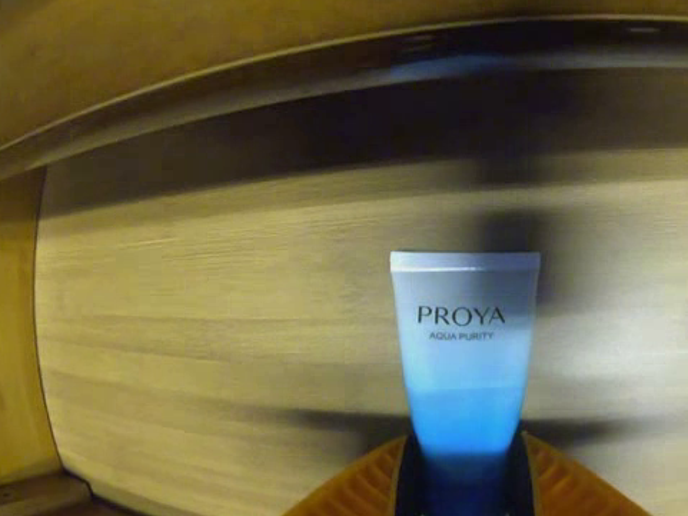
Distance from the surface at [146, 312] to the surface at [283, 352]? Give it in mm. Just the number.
71
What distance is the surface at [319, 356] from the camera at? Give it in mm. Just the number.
158
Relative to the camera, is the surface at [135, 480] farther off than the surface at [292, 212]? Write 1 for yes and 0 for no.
1
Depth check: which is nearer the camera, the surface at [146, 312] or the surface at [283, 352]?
surface at [283, 352]
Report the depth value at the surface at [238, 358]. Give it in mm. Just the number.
171
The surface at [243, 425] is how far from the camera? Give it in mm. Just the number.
171
